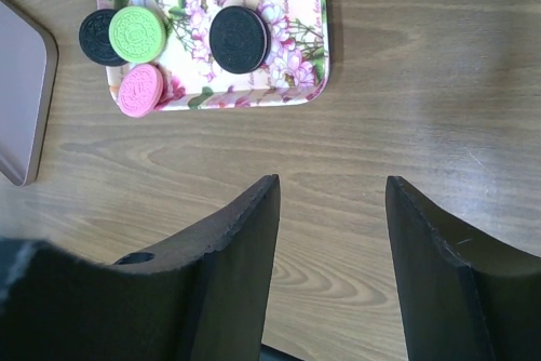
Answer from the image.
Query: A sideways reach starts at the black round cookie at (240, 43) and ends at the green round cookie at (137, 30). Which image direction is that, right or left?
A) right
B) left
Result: B
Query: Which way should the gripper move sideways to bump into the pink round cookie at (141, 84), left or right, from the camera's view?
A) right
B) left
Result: B
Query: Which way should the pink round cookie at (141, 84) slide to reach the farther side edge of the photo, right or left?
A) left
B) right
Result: B
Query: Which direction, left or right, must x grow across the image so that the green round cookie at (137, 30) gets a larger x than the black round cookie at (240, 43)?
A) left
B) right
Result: A
